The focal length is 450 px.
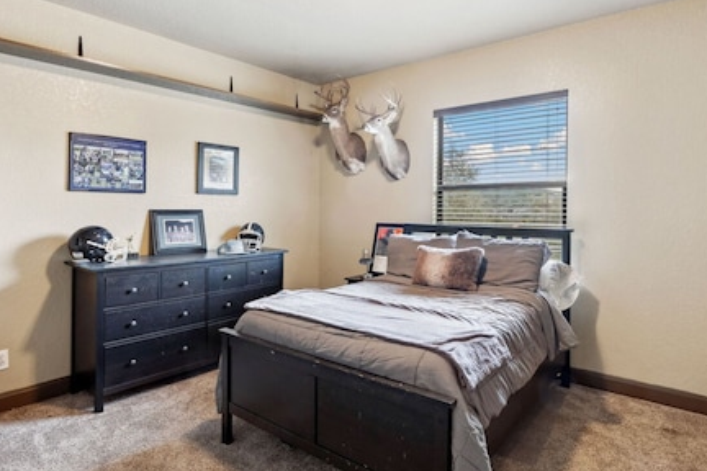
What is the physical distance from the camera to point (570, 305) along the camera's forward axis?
9.88ft

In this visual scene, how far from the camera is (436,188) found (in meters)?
4.05

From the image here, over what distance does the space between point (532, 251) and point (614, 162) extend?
883 mm

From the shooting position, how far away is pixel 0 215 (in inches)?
117

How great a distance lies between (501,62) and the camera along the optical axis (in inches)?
140

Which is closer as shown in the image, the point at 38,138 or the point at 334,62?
the point at 38,138

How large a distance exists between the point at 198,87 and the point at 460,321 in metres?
2.82

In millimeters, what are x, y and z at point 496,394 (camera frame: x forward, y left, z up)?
(1964, -629, -686)

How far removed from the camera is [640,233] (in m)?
2.96

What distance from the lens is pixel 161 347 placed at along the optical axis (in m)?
3.26

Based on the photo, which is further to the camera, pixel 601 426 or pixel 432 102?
pixel 432 102

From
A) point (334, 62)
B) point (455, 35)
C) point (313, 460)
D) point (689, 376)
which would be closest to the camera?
point (313, 460)

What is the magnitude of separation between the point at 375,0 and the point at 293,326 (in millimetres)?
2155

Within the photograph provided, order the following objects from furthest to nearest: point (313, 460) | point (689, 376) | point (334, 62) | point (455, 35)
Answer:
point (334, 62) → point (455, 35) → point (689, 376) → point (313, 460)

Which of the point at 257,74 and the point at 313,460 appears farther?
the point at 257,74

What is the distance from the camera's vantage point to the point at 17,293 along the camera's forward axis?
3.06 metres

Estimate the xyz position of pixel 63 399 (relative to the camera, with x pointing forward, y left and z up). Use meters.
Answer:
(3.18, 1.92, -1.08)

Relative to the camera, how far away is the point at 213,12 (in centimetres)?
312

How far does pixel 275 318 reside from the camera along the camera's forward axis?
2408 mm

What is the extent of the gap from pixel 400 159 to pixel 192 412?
2.66m

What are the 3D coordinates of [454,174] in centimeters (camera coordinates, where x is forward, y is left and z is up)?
(396, -92, 57)

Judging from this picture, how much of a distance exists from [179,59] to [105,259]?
68.4 inches

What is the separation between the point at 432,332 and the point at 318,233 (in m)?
3.12
